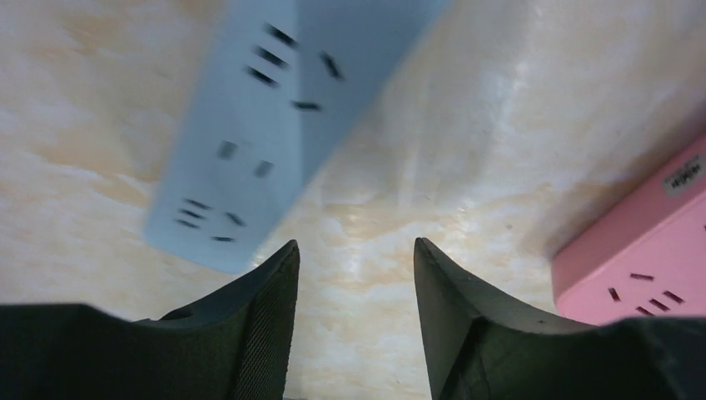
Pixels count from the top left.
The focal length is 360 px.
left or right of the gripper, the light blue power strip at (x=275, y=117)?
left
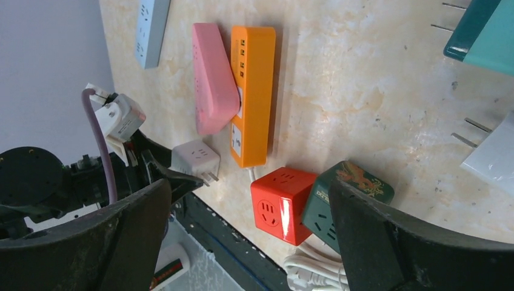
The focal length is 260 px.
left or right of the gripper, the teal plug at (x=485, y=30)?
right
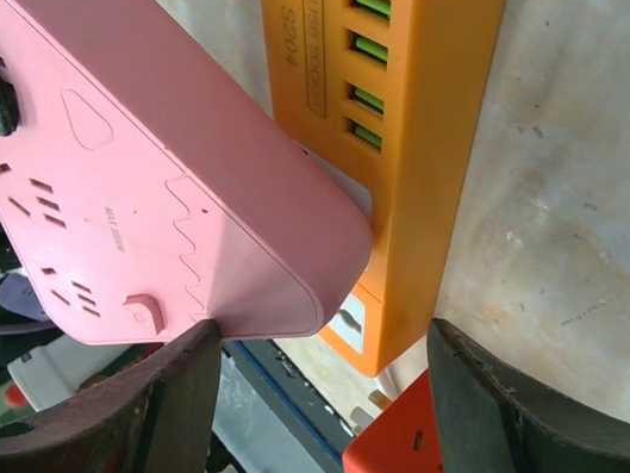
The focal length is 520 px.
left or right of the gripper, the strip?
left
